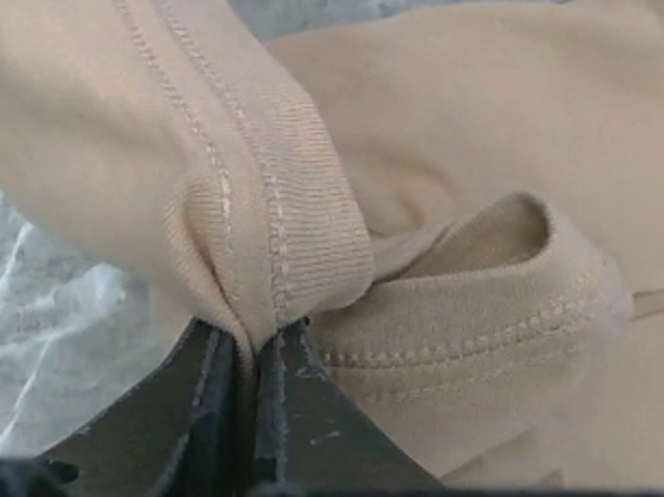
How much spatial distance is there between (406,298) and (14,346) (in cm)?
14.3

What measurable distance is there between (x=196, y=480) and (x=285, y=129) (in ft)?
0.235

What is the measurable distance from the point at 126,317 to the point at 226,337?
0.452 ft

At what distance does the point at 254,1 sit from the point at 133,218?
146 mm

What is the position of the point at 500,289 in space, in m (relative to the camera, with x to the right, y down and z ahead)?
(0.028, 0.007, 0.146)

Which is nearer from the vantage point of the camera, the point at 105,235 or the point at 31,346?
the point at 105,235

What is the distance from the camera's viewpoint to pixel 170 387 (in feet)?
0.330

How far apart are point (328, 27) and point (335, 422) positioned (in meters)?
0.192

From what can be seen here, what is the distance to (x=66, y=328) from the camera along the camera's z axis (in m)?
0.248

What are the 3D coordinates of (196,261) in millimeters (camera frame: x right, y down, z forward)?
(-21, 2, 131)

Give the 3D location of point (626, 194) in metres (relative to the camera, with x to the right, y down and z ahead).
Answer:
(0.095, -0.018, 0.279)

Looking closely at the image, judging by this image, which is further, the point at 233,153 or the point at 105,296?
the point at 105,296

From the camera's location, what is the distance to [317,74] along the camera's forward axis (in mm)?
258

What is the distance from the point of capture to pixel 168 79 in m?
0.133

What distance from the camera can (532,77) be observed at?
0.901 ft

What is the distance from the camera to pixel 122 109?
0.439 feet

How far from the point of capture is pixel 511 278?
14.6cm

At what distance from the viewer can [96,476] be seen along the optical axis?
74 mm

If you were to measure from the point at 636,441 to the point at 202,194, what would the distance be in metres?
0.208

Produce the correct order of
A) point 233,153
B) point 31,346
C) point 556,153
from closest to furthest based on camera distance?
1. point 233,153
2. point 31,346
3. point 556,153

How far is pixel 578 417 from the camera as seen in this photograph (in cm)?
27.9

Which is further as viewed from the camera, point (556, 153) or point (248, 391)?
point (556, 153)

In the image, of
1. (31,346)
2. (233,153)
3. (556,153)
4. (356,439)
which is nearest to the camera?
(356,439)
